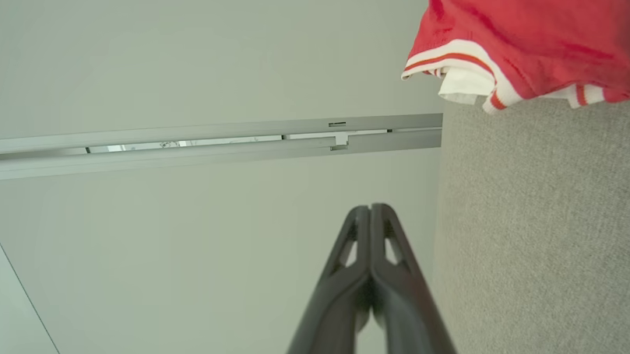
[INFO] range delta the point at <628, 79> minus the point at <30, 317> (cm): -85
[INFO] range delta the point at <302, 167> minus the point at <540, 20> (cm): 67
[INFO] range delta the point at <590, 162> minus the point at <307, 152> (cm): -63
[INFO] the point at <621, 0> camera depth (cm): 13
